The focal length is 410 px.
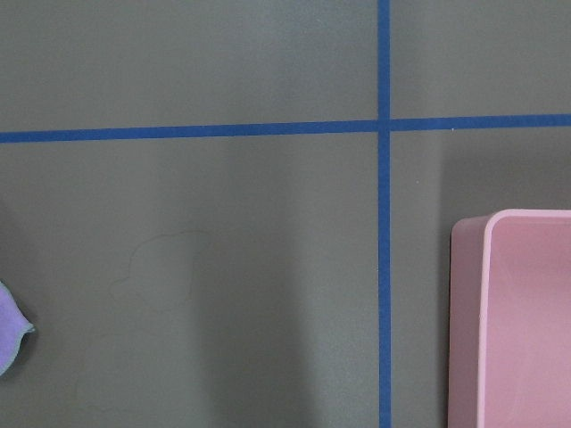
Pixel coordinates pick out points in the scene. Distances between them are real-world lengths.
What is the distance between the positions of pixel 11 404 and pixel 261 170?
33.0 cm

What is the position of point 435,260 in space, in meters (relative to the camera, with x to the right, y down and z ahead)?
(0.126, 0.041, 0.349)

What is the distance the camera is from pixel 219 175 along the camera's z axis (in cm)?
36.8

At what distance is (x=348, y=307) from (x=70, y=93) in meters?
0.319

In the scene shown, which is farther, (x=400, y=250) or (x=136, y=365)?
(x=136, y=365)

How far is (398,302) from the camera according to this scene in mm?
353

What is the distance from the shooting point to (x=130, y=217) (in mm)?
377

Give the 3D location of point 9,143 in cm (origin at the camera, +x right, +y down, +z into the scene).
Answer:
(-26.2, -6.6, 38.8)

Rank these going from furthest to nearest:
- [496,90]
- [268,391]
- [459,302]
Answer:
[268,391], [496,90], [459,302]

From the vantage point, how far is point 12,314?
0.375m

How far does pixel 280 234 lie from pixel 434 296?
141 millimetres

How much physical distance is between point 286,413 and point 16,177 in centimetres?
33.2

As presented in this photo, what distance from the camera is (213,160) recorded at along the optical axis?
36.8 centimetres

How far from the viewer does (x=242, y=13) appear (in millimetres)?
362

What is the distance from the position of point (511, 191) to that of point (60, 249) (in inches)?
15.88

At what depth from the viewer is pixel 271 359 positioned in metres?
0.366

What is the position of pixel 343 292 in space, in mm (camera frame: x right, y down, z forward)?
(49, 70, 358)

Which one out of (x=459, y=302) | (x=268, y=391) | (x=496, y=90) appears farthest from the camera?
(x=268, y=391)

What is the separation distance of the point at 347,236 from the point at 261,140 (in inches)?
4.44

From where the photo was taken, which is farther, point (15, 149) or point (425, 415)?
point (15, 149)

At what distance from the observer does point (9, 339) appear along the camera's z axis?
37.1 cm

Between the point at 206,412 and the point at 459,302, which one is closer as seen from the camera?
the point at 459,302

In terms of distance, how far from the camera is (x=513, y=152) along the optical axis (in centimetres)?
34.0
